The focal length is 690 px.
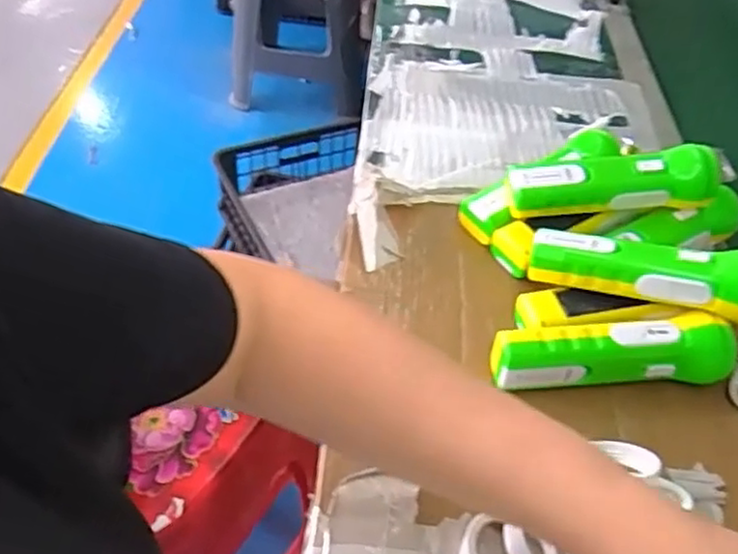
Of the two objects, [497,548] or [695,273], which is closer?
[497,548]

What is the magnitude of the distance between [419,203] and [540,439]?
348 millimetres

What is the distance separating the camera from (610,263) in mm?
487

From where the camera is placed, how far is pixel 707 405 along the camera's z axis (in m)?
0.488

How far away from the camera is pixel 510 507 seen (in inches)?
11.54

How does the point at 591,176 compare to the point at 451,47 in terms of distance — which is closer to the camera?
the point at 591,176

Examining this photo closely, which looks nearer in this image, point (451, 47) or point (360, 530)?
point (360, 530)

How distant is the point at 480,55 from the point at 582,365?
44.3cm

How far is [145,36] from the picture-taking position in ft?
6.285

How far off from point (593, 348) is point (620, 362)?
0.90 inches

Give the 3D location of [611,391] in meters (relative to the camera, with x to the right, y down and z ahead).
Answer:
(0.175, 0.082, 0.494)

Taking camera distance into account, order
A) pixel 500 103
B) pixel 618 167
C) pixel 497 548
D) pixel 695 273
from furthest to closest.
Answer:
pixel 500 103, pixel 618 167, pixel 695 273, pixel 497 548

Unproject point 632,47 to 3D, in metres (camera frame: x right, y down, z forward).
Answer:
(0.312, -0.270, 0.822)

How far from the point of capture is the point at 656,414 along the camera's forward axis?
488 millimetres

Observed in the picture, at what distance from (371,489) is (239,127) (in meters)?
1.549

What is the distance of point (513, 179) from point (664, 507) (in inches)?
13.31

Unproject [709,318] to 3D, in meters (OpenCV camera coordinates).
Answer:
(0.234, 0.029, 0.474)

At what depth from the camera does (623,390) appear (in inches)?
19.38

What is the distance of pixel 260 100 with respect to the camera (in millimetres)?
1827

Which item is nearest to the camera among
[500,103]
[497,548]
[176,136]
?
[497,548]

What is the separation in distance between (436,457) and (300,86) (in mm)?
1636

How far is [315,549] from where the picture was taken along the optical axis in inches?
15.89

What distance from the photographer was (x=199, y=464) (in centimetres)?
68.7
